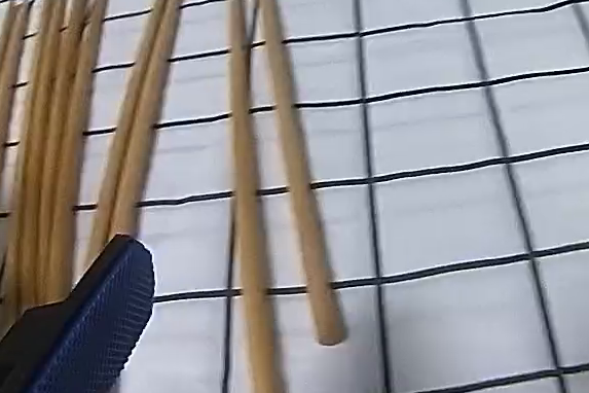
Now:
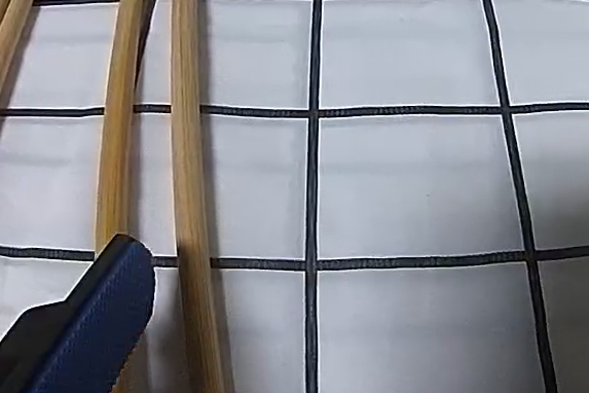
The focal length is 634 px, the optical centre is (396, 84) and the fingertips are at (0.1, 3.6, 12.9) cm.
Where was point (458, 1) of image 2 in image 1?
[452, 27]
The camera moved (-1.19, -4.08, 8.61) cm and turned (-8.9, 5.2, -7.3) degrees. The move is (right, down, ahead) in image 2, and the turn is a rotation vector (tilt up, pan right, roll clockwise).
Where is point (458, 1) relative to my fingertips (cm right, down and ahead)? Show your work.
Match in image 1: (452, 27)
Lens distortion: small
Corrected for the turn = (452, 27) rotated by (8.9, -5.2, 7.3) degrees = (408, -70)
Parallax in y = -70 - 1 = -71 px
Pixels from centre = -70 - 84 = -154 px
Depth = (focal length · move down - pixels from centre · move ahead) / parallax = (634 · (-4.08) - (-154) · 8.61) / (-71) = (-2586.72 - (-1325.94)) / (-71) = -1260.78 / (-71) = 17.8 cm
Right of the camera = (x - centre x) · depth / focal length = (458 - 396) · 17.8 / 634 = 1.7 cm
Down from the camera = (y - centre y) · depth / focal length = (1 - 84) · 17.8 / 634 = -2.3 cm
From the fingertips = (right, down, depth) - fingertips = (1.7, -2.3, 17.8) - (0.1, 3.6, 12.9) = (1.6, -5.9, 4.9) cm
Between the fingers? no
